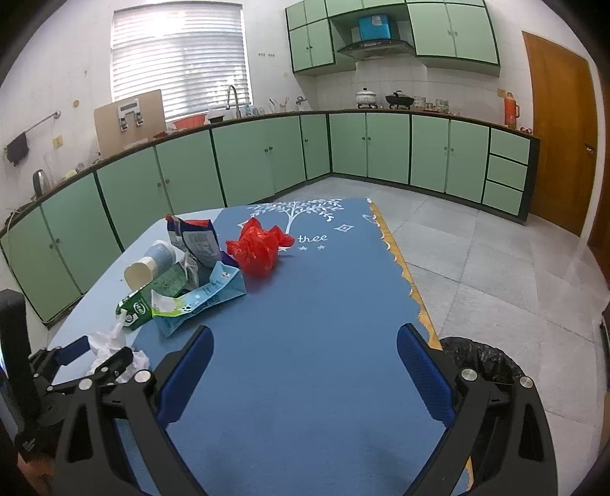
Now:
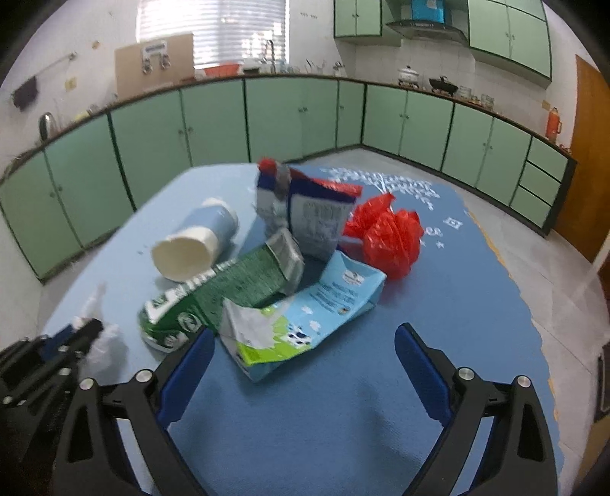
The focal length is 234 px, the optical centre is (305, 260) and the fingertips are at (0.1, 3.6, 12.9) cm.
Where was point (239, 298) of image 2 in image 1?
[165, 293]
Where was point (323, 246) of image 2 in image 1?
[212, 259]
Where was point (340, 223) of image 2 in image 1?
[210, 242]
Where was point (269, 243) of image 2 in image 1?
[180, 261]
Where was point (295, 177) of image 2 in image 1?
[179, 222]
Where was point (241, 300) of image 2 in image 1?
[166, 294]
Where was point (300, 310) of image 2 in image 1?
[194, 296]
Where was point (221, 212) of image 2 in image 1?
[161, 248]
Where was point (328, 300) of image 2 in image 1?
[210, 289]
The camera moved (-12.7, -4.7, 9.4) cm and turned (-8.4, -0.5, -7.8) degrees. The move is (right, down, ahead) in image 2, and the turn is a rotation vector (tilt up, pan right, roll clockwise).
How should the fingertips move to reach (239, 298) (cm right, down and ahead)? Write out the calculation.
In image 1: (165, 293)
Lens distortion: too large to triangulate
Depth ~ 16.2 cm
Right of the camera ~ -4.8 cm
Down from the camera ~ 2.8 cm
Offset = (right, down, depth) - fingertips = (-4.8, 2.8, 16.2) - (0.1, 3.6, 12.9) = (-4.9, -0.8, 3.3) cm
Between the fingers? no
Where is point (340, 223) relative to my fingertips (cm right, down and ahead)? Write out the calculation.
In image 1: (210, 242)
Lens distortion: too large to triangulate
Depth ~ 15.9 cm
Right of the camera = (x - centre x) * depth / focal length = (340 - 305) * 15.9 / 234 = 2.4 cm
Down from the camera = (y - centre y) * depth / focal length = (223 - 260) * 15.9 / 234 = -2.5 cm
Offset = (right, down, depth) - fingertips = (2.4, -2.5, 15.9) - (0.1, 3.6, 12.9) = (2.3, -6.1, 3.0) cm
Between the fingers? no
